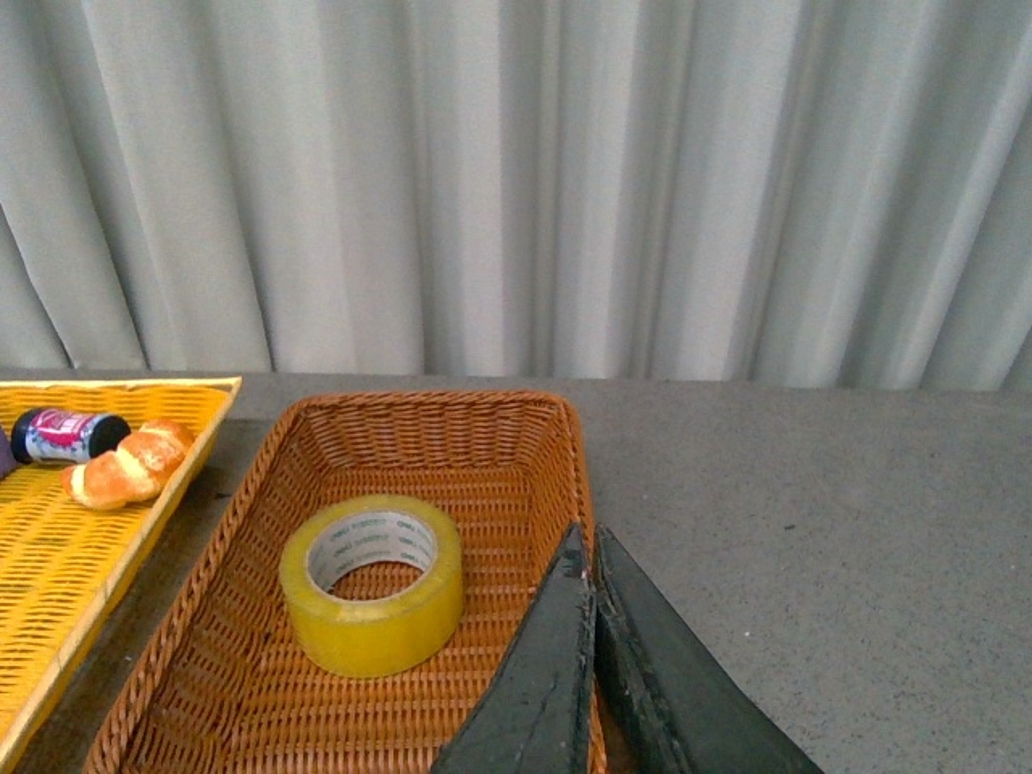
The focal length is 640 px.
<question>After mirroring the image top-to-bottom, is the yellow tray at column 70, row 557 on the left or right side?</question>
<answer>Left.</answer>
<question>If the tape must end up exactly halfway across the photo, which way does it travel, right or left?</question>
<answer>Right.</answer>
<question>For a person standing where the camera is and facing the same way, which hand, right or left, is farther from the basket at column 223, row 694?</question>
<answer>Right.</answer>
